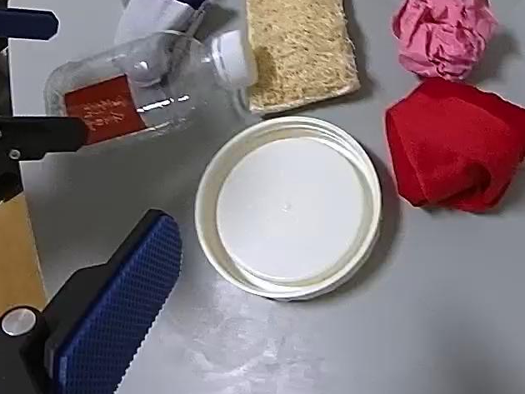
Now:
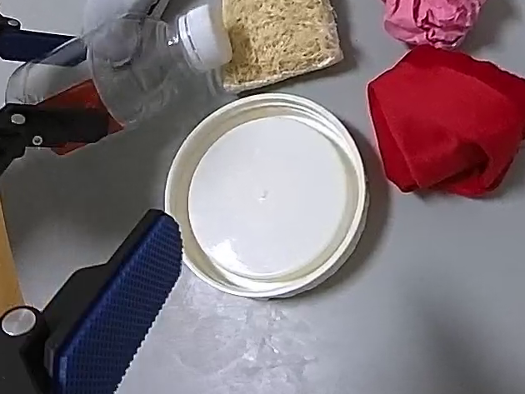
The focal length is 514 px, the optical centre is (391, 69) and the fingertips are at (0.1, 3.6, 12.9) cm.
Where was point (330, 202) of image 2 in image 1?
[348, 214]
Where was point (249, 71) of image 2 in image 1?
[274, 95]
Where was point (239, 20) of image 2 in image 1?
[265, 48]
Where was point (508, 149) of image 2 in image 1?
[508, 170]
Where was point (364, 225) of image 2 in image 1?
[378, 236]
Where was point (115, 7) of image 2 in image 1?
[147, 31]
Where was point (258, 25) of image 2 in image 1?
[283, 54]
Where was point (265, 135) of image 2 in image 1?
[289, 153]
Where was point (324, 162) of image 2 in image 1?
[343, 179]
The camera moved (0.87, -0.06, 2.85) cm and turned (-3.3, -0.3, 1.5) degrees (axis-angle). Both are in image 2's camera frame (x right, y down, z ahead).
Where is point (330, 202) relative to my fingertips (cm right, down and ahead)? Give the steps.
Same point in image 1: (348, 214)
Lens distortion: small
Without the rotation = (348, 214) rotated by (3.3, 0.3, -1.5) degrees = (355, 183)
Disparity in x = 355 - 330 = 25 px
Pixels from centre = 355 - 391 = -36 px
Depth = (focal length * move right - pixels from centre * move ahead) / disparity = (514 * 0.87 - (-36) * 2.85) / 25 = (447.18 - (-102.6)) / 25 = 549.78 / 25 = 22.0 cm
Right of the camera ~ -2.7 cm
Down from the camera ~ 5.9 cm
Offset = (right, down, depth) - fingertips = (-2.7, 5.9, 22.0) - (0.1, 3.6, 12.9) = (-2.8, 2.3, 9.1) cm
Between the fingers? no
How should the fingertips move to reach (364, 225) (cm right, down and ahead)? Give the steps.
Same point in image 1: (378, 236)
Lens distortion: small
Without the rotation = (378, 236) rotated by (3.3, 0.3, -1.5) degrees = (385, 204)
Disparity in x = 385 - 364 = 21 px
Pixels from centre = 385 - 391 = -6 px
Depth = (focal length * move right - pixels from centre * move ahead) / disparity = (514 * 0.87 - (-6) * 2.85) / 21 = (447.18 - (-17.1)) / 21 = 464.28 / 21 = 22.1 cm
Right of the camera ~ -1.2 cm
Down from the camera ~ 7.0 cm
Offset = (right, down, depth) - fingertips = (-1.2, 7.0, 22.1) - (0.1, 3.6, 12.9) = (-1.3, 3.4, 9.2) cm
Between the fingers? no
